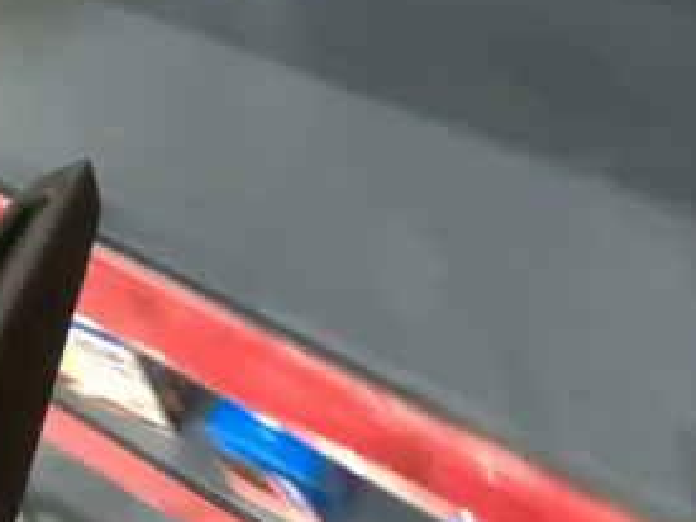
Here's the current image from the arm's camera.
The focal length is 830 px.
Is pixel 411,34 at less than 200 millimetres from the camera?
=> No
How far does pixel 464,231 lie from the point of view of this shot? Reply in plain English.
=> Pixel 464,231 sits about 389 millimetres away.
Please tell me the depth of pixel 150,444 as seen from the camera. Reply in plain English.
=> 712 millimetres or so.
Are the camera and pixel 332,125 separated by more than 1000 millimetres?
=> No
